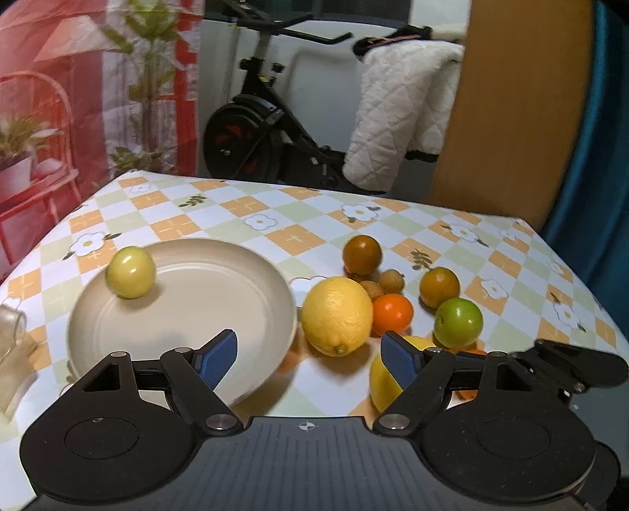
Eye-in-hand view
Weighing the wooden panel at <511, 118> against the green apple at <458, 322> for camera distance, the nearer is the green apple.
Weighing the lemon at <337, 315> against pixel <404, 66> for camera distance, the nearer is the lemon at <337, 315>.
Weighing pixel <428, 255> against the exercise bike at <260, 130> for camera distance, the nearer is pixel <428, 255>.
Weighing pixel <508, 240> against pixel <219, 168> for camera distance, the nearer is pixel <508, 240>.
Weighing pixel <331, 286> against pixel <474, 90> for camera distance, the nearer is pixel <331, 286>.
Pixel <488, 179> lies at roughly 58 cm from the camera.
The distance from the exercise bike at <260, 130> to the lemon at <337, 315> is 111 cm.
